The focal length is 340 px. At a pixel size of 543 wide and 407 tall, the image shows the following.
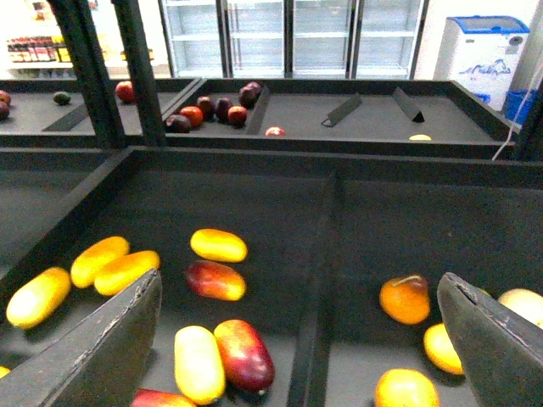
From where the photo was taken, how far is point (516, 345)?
0.072 meters

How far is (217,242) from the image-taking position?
2.204 feet

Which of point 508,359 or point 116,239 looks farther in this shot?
point 116,239

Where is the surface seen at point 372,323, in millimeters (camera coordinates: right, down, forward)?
(165, 190, 552)

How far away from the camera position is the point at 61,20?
796 mm

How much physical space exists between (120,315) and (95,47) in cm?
98.9

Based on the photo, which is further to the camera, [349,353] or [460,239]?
[460,239]

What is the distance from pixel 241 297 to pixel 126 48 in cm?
72.2

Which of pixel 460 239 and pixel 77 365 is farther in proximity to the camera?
pixel 460 239

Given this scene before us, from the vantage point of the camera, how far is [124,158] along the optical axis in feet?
3.071

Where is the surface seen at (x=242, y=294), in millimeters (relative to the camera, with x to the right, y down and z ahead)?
(-51, 152, 588)

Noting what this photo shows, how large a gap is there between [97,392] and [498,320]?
0.295ft

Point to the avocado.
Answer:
[62,99]

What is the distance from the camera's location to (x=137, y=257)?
2.084 ft

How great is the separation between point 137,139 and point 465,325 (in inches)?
44.49

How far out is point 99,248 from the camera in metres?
0.658

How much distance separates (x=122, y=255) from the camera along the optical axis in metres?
0.666

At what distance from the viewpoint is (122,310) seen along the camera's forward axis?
0.257ft
